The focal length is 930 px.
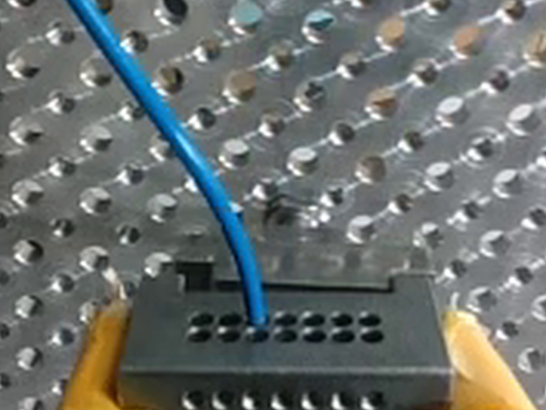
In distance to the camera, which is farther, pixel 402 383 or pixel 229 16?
pixel 229 16

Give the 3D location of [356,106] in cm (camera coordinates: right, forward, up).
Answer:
(2.4, 26.2, 2.8)

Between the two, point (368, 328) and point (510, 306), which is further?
point (510, 306)

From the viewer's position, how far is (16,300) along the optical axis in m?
0.294

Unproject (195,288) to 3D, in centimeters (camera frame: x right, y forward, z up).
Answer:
(-1.1, 13.2, -1.2)

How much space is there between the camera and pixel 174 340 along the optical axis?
11.9 centimetres

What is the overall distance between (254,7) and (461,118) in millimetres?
66

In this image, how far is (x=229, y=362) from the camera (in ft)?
0.378

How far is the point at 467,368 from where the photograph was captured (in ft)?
0.398

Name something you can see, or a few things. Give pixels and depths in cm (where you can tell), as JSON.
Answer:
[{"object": "dark grey connector", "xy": [285, 346], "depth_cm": 11.8}, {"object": "blue cable", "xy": [124, 57]}]

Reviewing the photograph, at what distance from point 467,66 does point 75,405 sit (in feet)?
0.567

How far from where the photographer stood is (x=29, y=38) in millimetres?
256

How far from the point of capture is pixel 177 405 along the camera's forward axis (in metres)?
0.116

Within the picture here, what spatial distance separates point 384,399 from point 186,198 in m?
0.168

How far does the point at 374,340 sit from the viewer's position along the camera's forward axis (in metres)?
0.121

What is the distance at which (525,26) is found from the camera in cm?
25.1

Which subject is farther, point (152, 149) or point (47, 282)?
point (47, 282)
